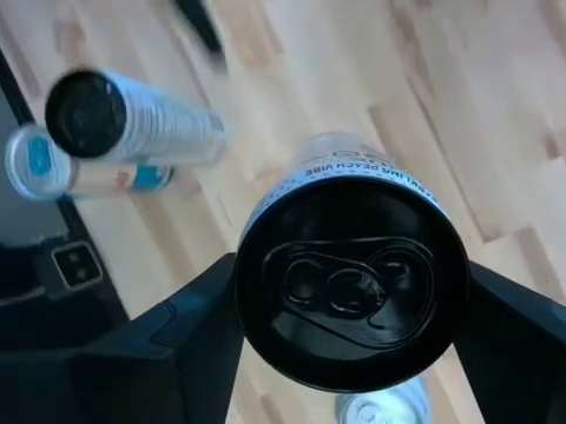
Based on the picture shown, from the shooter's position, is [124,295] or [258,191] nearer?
[258,191]

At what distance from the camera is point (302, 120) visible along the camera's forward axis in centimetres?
36.1

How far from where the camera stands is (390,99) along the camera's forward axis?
0.338m

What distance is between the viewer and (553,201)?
12.20 inches

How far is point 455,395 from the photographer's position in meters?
0.348

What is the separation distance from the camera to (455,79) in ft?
1.056

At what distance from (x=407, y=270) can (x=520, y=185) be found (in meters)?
0.292

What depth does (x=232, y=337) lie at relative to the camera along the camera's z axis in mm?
90

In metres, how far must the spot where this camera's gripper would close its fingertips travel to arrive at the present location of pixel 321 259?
0.023

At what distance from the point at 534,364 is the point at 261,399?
38.3cm

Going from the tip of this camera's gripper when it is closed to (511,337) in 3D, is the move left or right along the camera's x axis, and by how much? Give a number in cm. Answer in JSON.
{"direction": "right", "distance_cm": 2.3}

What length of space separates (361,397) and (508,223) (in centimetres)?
19.9

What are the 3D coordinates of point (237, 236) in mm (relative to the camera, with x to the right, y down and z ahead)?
(-44, 24, 390)

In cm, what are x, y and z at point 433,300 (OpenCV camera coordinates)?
(3.6, 2.1, 8.8)

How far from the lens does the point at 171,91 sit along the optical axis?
393 mm

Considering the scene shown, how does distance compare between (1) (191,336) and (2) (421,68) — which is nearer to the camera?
(1) (191,336)

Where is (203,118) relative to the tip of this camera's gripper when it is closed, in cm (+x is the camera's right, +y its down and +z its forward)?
(-8.6, -9.6, 22.1)

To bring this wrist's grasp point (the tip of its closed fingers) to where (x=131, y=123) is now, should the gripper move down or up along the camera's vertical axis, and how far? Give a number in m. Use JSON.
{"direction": "up", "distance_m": 0.071}

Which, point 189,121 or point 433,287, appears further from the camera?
point 189,121

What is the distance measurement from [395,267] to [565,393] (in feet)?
0.129

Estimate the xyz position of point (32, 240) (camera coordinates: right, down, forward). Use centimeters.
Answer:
(-27.9, 3.2, 45.4)

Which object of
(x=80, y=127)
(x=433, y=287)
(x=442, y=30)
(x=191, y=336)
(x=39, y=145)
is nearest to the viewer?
(x=191, y=336)

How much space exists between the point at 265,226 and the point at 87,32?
421 mm

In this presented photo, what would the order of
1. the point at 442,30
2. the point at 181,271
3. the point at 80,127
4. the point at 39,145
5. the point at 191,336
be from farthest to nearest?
the point at 181,271 > the point at 442,30 > the point at 39,145 > the point at 80,127 > the point at 191,336

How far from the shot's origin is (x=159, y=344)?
62mm

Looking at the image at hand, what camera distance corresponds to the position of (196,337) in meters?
0.069
